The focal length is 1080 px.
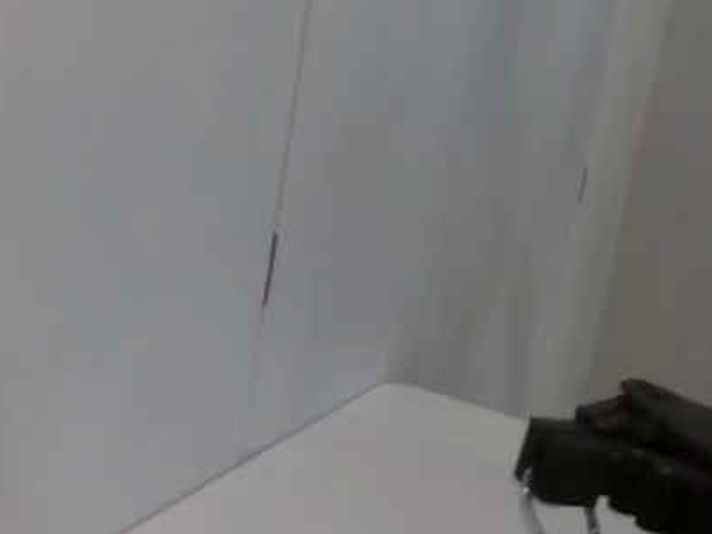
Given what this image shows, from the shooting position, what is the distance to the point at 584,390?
5.487ft

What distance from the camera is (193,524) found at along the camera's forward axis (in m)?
0.582

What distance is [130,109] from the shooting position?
0.471 metres

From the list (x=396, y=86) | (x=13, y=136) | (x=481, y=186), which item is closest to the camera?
(x=13, y=136)

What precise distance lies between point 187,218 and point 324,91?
0.139 metres

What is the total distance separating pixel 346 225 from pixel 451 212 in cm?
19.8

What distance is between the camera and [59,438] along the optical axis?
48.9 cm

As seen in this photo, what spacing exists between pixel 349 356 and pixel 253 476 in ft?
0.475

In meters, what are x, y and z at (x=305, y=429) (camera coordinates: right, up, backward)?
(-0.034, -0.111, -0.741)

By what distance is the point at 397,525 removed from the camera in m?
0.624

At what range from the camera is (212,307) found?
0.578 metres

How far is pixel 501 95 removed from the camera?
0.919 m

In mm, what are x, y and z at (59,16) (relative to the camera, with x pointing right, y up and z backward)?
(-113, 96, -417)

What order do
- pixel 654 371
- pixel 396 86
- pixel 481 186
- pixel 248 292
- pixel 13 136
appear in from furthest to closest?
pixel 654 371 > pixel 481 186 > pixel 396 86 > pixel 248 292 > pixel 13 136

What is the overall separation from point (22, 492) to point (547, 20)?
0.678 metres

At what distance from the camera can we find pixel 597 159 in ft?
4.378

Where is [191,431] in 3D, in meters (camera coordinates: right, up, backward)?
(-0.089, -0.090, -0.594)

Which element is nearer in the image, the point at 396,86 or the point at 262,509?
the point at 262,509

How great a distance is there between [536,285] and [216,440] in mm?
655

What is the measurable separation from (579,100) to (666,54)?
1.495 ft

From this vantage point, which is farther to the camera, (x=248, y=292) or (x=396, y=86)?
(x=396, y=86)

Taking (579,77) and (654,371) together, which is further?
(654,371)

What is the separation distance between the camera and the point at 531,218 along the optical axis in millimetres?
1117
